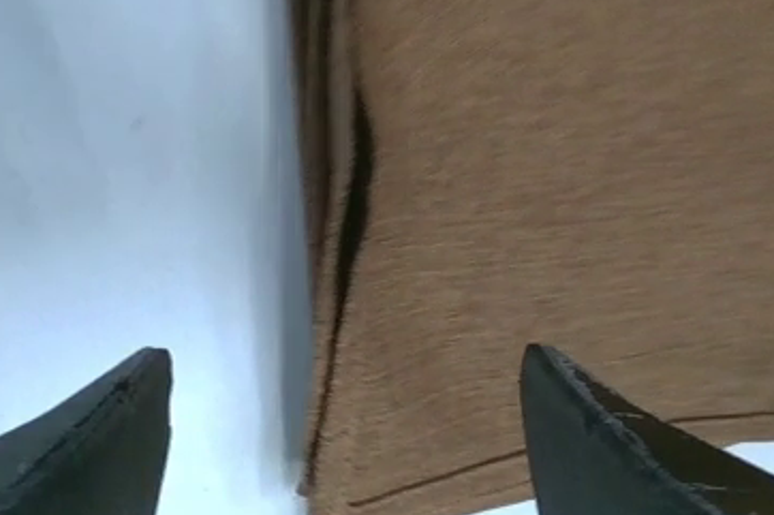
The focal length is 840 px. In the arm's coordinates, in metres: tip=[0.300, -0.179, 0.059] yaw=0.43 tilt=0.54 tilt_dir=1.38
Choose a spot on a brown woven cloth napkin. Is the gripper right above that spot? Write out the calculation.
Brown woven cloth napkin: pixel (668, 20)
Going straight down, the gripper lands at: (274, 254)
Error right in the picture ≈ 0.094 m
Error up in the picture ≈ 0.045 m
Picture right, in the arm's axes = (cos(yaw), sin(yaw)) = (cos(0.43), sin(0.43)) = (0.909, 0.417)
Picture up, in the arm's axes = (-sin(yaw), cos(yaw)) = (-0.417, 0.909)
Move = error right × picture right + error up × picture up = 0.094 × (0.909, 0.417) + 0.045 × (-0.417, 0.909) = (0.067, 0.080) m
Target = tip + move = (0.300, -0.179) + (0.067, 0.080) = (0.367, -0.099) m
Distance to move = √(0.067² + 0.080²) = 0.104 m
Lined up (within 0.02 m)? 0.104 ≥ 0.02, so no
